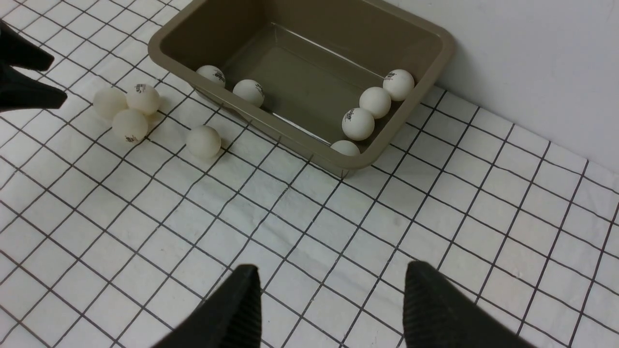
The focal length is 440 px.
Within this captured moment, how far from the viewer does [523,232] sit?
498 millimetres

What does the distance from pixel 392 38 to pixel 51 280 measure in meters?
0.485

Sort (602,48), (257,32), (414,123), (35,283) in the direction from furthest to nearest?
(257,32), (414,123), (35,283), (602,48)

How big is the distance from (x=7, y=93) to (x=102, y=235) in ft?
0.576

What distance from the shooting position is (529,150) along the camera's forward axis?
55.2 centimetres

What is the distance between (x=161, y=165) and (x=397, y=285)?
31.8 cm

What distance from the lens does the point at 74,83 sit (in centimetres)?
61.3

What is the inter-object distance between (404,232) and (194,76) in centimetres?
29.7

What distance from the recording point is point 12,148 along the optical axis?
55.8 cm

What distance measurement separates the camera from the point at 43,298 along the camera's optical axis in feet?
1.524

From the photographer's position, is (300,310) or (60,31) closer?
(300,310)

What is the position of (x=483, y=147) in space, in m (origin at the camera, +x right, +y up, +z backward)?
(0.208, 0.043, -0.555)

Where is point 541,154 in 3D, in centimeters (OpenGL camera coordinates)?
(27.7, 3.4, -54.9)

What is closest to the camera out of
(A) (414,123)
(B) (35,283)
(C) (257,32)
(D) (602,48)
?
(D) (602,48)

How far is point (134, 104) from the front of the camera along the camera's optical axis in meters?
0.552

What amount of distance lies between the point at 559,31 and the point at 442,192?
8.15 inches

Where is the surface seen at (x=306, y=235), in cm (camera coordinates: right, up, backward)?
(-1.4, -6.1, -49.8)

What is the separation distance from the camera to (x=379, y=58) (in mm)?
592

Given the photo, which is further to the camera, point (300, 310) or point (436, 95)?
point (436, 95)

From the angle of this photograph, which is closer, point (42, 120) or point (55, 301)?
point (55, 301)

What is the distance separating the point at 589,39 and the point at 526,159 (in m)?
0.158

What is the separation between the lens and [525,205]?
515 millimetres

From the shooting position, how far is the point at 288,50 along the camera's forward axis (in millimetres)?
634
